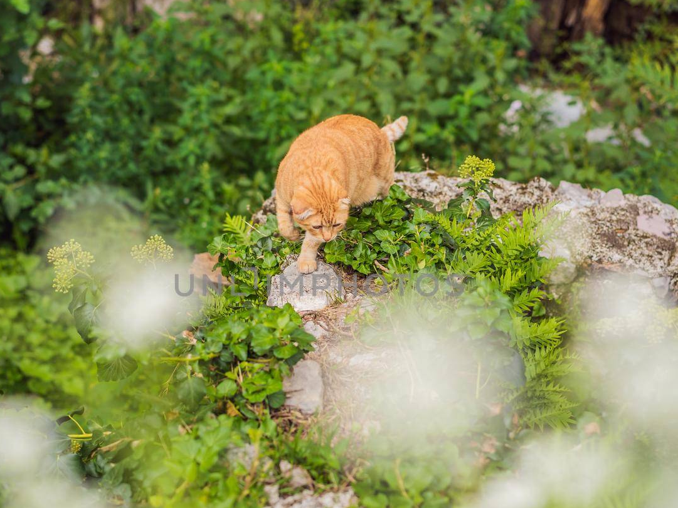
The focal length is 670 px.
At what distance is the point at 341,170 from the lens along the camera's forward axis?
2.49 m

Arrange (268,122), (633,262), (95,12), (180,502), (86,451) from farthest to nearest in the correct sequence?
(95,12), (268,122), (633,262), (86,451), (180,502)

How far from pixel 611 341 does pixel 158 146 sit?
131 inches

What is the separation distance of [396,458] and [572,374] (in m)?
0.76

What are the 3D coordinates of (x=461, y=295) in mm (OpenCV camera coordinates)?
(420, 143, 2316)

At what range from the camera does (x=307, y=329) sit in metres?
2.46

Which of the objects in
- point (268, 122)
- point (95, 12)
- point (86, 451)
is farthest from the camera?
point (95, 12)

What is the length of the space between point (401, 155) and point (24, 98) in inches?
102

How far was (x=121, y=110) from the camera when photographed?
4.79 m

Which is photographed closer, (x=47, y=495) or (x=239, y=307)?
(x=47, y=495)

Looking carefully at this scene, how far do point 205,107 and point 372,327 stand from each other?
106 inches

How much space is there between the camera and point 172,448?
1.94m

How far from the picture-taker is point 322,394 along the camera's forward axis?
88.4 inches

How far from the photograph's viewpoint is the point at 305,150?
2.59 metres

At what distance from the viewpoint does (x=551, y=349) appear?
238 cm

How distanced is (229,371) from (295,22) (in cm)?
492

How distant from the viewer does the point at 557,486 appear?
194 cm

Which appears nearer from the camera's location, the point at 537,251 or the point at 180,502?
the point at 180,502

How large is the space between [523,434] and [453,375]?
28cm

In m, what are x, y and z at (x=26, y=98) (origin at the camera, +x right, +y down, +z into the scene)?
(-2.13, -1.06, 4.57)

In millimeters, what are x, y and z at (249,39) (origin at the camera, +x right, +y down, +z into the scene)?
(-728, -1747, 5534)

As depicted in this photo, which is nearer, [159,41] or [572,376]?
[572,376]

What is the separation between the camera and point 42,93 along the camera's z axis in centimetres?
517
